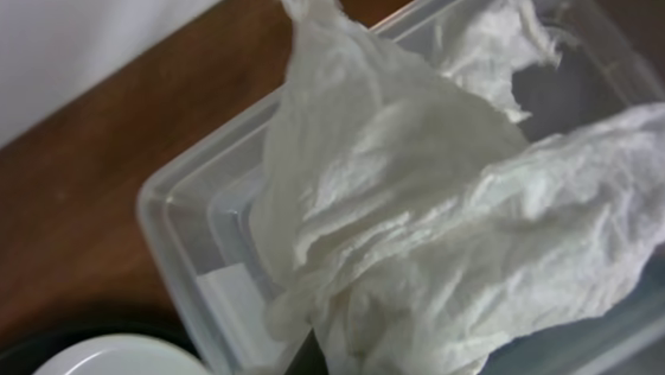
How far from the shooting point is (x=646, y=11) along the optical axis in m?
0.268

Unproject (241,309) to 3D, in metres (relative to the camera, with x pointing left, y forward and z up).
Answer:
(0.068, 0.287, -0.090)

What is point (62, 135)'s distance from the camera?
325 mm

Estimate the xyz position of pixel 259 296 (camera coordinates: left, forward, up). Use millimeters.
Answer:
(54, 286, -81)

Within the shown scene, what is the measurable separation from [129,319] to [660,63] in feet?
1.421

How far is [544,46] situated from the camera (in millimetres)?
279

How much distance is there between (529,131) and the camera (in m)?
0.275

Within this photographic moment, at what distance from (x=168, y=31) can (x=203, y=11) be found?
3.3 centimetres

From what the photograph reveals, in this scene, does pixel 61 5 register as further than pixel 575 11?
No

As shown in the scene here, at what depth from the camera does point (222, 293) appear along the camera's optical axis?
290 millimetres

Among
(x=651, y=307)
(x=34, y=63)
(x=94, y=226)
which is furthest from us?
(x=94, y=226)

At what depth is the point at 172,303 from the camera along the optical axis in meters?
0.297

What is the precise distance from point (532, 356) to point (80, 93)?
404mm

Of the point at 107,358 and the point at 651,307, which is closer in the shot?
the point at 651,307

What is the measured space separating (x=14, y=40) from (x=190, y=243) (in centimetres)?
17.6

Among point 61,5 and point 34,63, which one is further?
point 34,63

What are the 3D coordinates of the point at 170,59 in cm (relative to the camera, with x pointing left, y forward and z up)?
(13.3, 32.1, 10.5)

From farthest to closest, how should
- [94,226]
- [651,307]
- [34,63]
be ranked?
[94,226] > [34,63] > [651,307]

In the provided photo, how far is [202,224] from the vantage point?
0.985 feet

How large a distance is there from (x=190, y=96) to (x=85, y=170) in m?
0.105

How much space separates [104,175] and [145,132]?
48 mm

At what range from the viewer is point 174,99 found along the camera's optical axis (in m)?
0.316

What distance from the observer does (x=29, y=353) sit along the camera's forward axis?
29.1 centimetres
